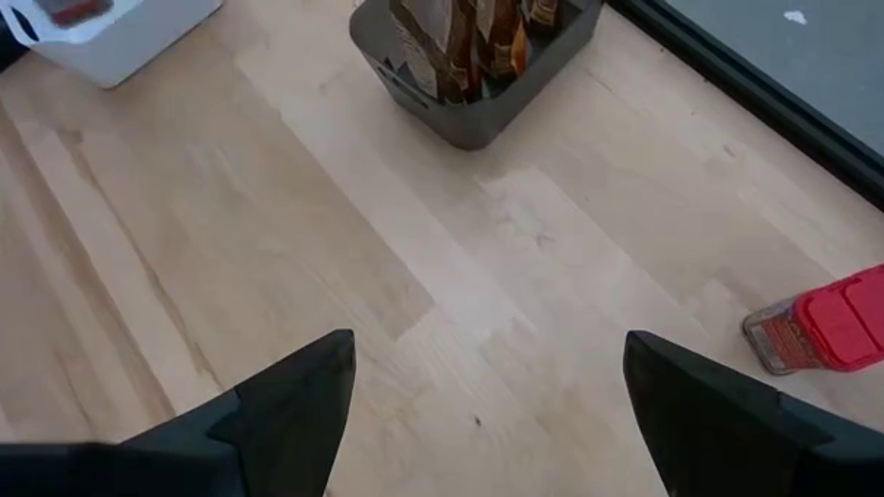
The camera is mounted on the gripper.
<question>how far is the red-lidded spice container at (839, 329) in front of gripper along the direction its pointing
Tell me briefly.</question>
<answer>About 141mm, forward only.</answer>
<question>Along the gripper's axis, how far is the dark bin at (466, 125) ahead of the jaws? Tell me briefly.</question>
<answer>291mm in the pointing direction.</answer>
<question>The red-lidded spice container at (839, 329), left of the hand or right of it? Tell me briefly.</question>
<answer>Right, judging by the image.</answer>
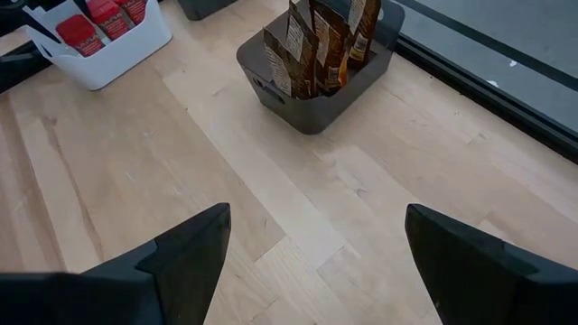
<question>how far is the dark bin at (310, 114) in front of gripper along the direction its pointing
Tell me briefly.</question>
<answer>About 250mm, forward only.</answer>
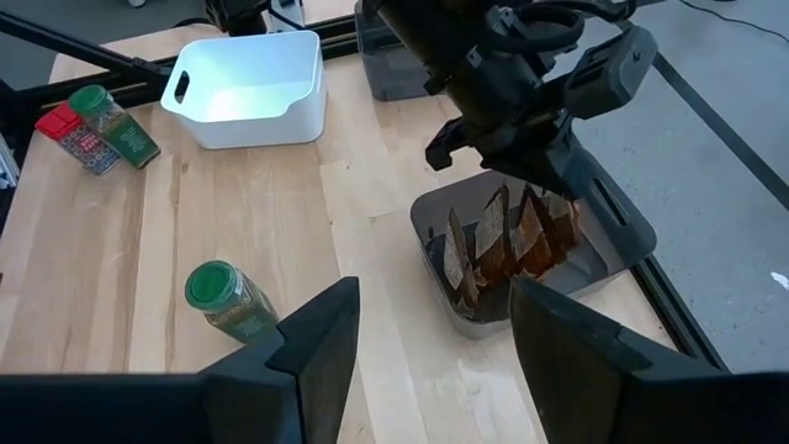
<question>how far is the brown packet at (494, 260) in front of gripper along the direction its pointing
Tell me briefly.</question>
<answer>About 214mm, forward only.</answer>
